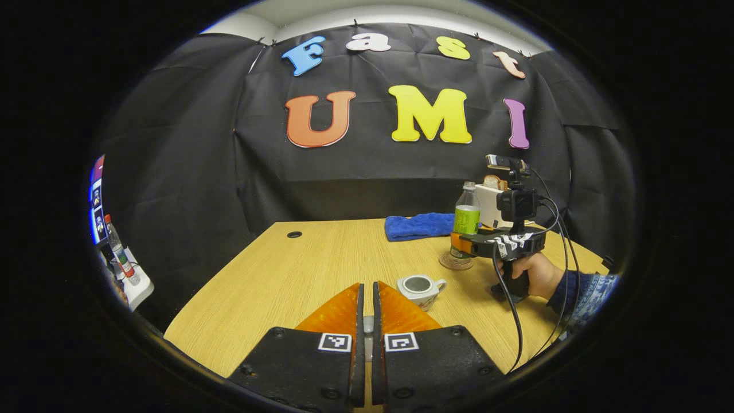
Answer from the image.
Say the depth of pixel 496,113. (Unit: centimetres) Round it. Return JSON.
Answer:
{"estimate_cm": 58}
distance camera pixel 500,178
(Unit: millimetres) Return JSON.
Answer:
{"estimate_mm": 667}
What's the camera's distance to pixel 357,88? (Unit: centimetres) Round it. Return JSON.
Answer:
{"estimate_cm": 63}
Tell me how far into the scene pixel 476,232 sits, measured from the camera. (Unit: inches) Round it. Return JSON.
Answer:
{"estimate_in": 14}
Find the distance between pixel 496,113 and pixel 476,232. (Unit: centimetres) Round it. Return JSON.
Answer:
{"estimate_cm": 71}
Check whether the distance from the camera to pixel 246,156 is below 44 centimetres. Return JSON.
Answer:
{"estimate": false}
